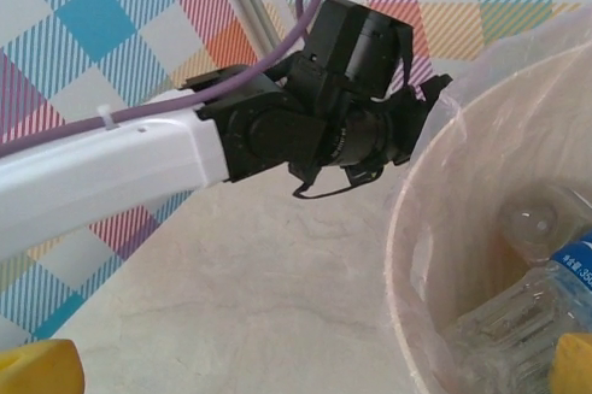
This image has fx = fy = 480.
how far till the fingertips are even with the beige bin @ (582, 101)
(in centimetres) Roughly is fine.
20cm
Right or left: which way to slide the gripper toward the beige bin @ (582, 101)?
right
